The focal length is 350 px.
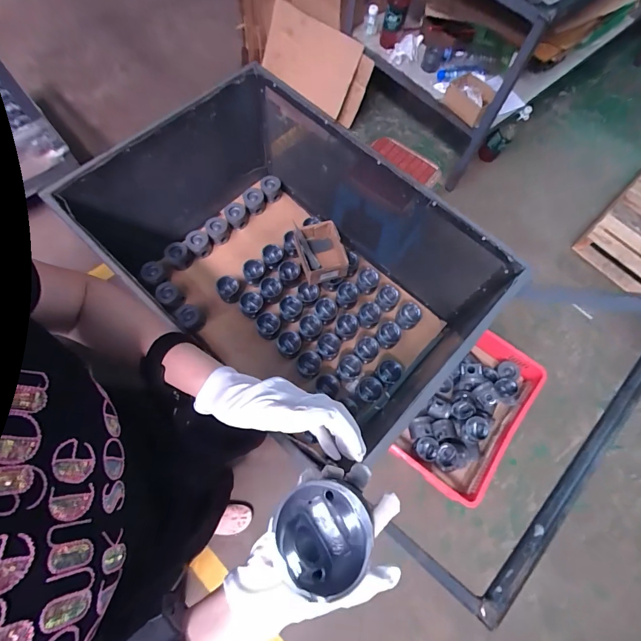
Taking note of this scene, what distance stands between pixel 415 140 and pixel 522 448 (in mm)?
1667

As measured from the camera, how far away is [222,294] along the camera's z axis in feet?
4.147

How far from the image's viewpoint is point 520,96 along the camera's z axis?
156.4cm

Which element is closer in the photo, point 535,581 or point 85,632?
point 85,632

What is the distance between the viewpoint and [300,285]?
1336mm

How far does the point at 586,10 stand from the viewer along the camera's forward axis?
145.9 centimetres

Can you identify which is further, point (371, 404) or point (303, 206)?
point (303, 206)

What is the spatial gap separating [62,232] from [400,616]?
1.573 m

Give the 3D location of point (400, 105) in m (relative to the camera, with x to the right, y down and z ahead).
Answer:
(0.426, -1.144, 1.882)

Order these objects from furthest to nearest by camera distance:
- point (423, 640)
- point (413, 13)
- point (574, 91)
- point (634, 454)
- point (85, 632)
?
point (574, 91) > point (413, 13) > point (634, 454) > point (423, 640) > point (85, 632)

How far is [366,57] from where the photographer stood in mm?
1685

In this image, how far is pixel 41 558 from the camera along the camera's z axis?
22.4 cm

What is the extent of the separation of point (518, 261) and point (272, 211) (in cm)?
92.2

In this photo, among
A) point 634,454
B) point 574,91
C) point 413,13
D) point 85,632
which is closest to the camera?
point 85,632

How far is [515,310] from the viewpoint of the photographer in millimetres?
1696

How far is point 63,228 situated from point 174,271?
447 millimetres

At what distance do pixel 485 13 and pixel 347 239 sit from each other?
1066 millimetres

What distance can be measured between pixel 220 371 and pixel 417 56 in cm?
197.5

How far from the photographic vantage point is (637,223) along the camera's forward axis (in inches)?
64.56

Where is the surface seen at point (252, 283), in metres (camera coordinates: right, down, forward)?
(-0.252, -0.139, 1.321)

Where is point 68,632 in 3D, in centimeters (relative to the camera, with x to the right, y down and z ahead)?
(-16.0, 19.9, 22.6)

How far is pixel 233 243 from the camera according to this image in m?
1.433

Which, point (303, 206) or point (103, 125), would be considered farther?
point (103, 125)
